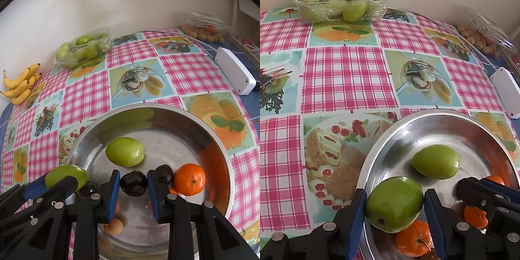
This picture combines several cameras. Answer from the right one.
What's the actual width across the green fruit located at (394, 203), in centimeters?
3.4
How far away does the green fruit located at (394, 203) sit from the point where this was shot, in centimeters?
10.1
